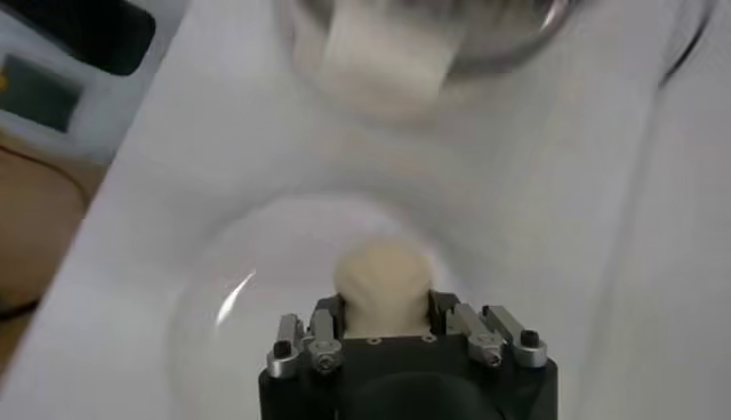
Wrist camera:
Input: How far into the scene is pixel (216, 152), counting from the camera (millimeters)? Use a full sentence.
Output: In camera coordinates, pixel (216, 152) has a depth of 392 millimetres.
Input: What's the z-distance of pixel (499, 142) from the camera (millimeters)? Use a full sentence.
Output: Along the camera's viewing axis, pixel (499, 142) is 461 millimetres out.
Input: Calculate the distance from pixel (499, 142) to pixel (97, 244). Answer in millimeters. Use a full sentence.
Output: Measured in 3D, the distance from pixel (499, 142) to pixel (97, 244) is 452 millimetres.
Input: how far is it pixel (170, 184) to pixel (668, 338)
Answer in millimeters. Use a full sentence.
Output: From pixel (170, 184) to pixel (668, 338) it is 627 millimetres.
